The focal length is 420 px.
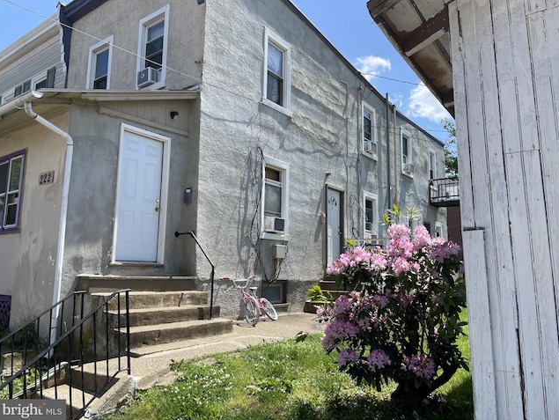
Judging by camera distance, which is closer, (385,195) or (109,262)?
(109,262)

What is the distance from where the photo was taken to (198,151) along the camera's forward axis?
7.41m

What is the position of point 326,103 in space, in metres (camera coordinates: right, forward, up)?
(1.26, 11.25, 2.87)

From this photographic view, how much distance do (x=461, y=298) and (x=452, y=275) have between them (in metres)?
0.19

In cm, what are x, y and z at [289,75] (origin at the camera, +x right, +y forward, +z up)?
(23, 993, 320)

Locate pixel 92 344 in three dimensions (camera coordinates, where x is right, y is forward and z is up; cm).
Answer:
(-242, 541, -174)

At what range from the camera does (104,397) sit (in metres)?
3.82

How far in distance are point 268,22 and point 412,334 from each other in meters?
8.21

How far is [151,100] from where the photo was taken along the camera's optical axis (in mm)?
7129

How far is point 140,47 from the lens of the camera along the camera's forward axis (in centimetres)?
891

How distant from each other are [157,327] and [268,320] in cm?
302

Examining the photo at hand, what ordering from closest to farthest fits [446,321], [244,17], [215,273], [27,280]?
1. [446,321]
2. [27,280]
3. [215,273]
4. [244,17]

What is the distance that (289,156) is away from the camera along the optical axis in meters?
9.64

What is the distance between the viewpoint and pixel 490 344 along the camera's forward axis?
253 cm

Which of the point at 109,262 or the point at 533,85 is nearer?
the point at 533,85

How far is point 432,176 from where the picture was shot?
59.5 feet

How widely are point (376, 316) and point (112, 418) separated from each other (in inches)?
96.8

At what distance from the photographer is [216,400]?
3685 mm

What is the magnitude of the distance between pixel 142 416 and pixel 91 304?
8.23 feet

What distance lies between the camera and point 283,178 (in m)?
9.47

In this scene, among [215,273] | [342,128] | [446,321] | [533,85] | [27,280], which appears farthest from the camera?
[342,128]

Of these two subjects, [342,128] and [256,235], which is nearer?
[256,235]

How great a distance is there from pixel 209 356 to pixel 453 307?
2958 mm
